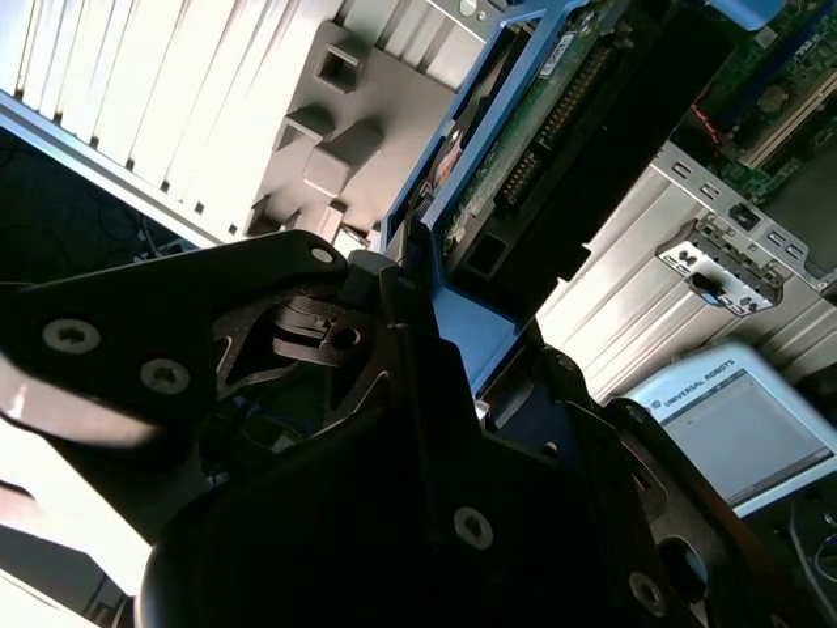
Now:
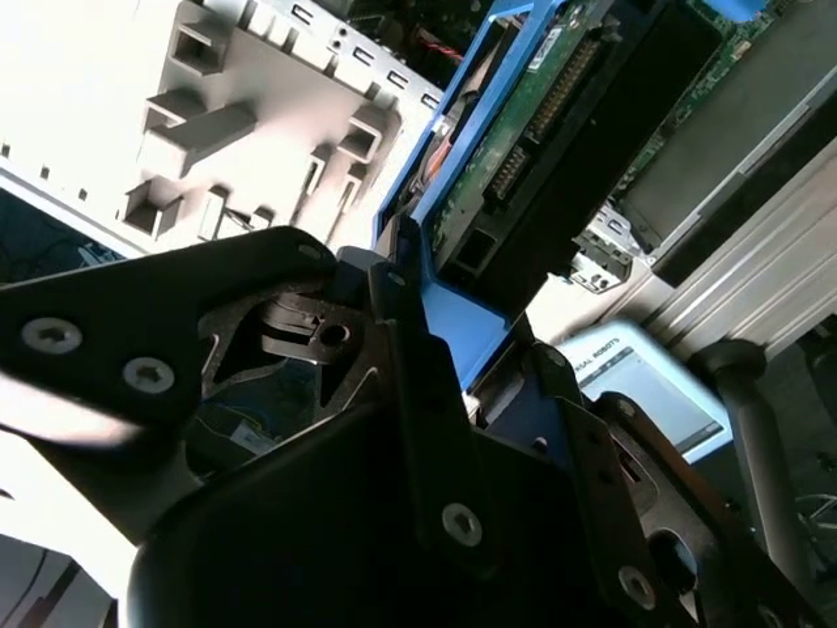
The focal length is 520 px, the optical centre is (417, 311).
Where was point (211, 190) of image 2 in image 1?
[330, 205]
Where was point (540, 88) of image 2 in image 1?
moved
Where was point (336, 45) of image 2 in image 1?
hidden
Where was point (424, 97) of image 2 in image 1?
hidden
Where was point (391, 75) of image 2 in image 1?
hidden
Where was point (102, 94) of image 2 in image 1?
[231, 111]
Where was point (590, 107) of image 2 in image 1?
moved
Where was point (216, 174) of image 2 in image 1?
[336, 190]
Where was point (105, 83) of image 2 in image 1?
[236, 100]
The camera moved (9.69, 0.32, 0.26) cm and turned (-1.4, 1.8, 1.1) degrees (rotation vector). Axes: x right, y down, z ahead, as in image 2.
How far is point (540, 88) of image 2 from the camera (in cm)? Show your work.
Same point in image 1: it moved, so can't triangulate
Estimated depth ≈ 12.6 cm
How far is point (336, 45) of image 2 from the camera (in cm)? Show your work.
Same point in image 1: hidden, so can't triangulate
Estimated depth ≈ 27.6 cm
